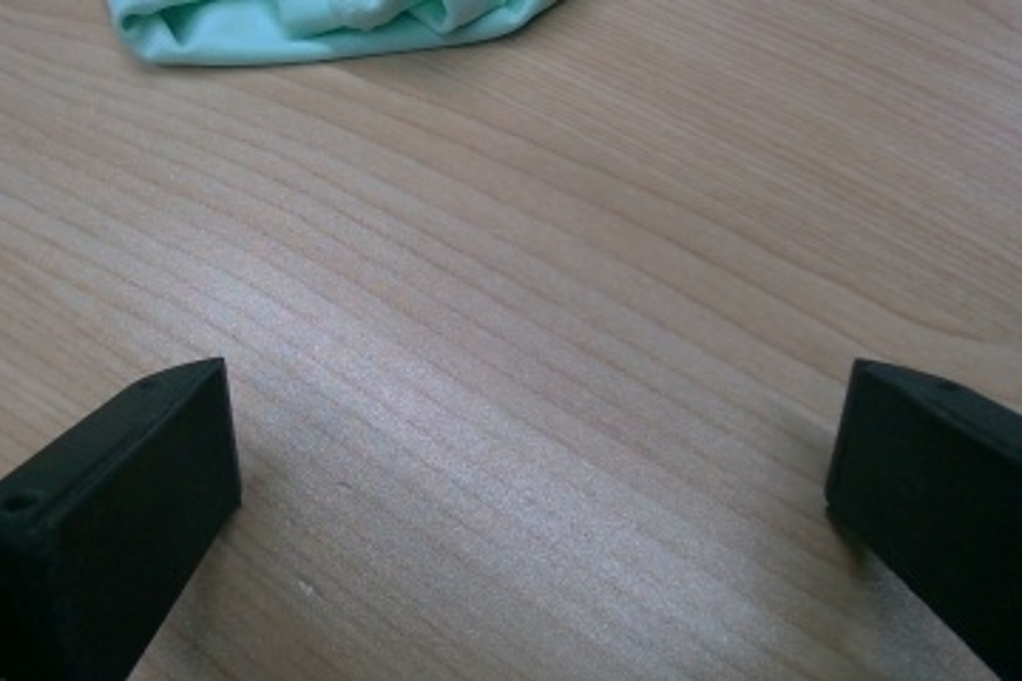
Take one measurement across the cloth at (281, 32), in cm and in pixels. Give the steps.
Actual size ≈ 9.0 cm
Opposite edges: (120, 32), (506, 32)
Size in pixels = 506 − 120 = 386 px
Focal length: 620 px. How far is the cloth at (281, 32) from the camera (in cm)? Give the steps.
Depth = focal length × actual size / size in pixels = 620 × 9.0 / 386 = 14.5 cm
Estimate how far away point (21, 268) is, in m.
0.126
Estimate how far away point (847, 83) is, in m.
0.143
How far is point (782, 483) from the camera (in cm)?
10.3
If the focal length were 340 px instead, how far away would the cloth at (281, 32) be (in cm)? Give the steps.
Depth = focal length × actual size / size in pixels = 340 × 9.0 / 386 = 7.9 cm
